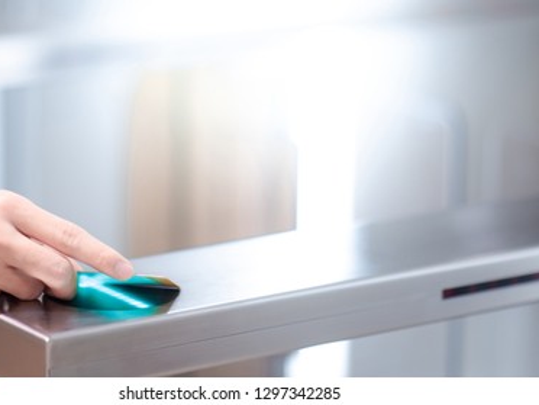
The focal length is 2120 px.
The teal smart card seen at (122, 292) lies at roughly 1.400 metres from the camera.
